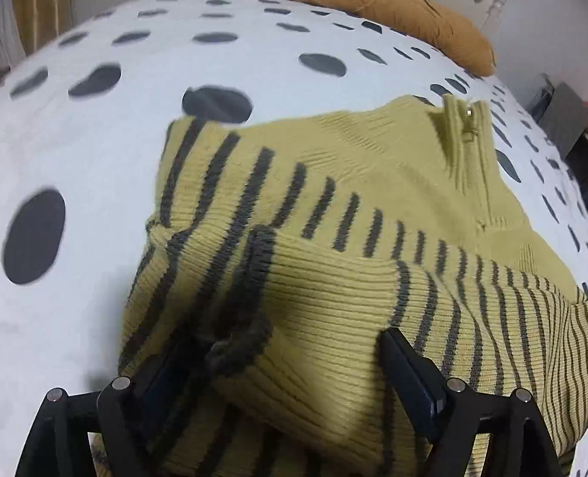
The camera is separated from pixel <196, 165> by 12.9 centimeters.
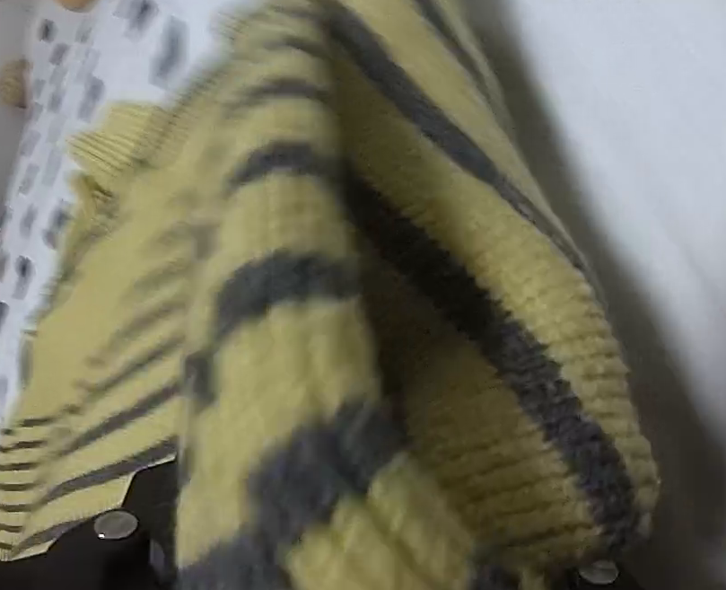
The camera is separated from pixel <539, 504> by 7.2 centimeters.
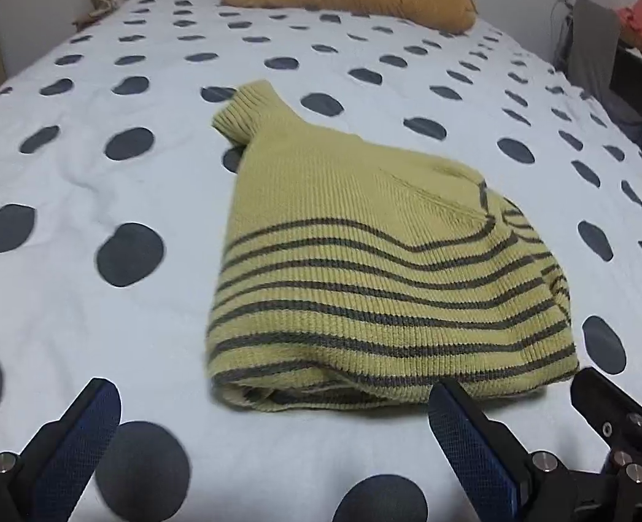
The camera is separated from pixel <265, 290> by 19.2 centimeters.
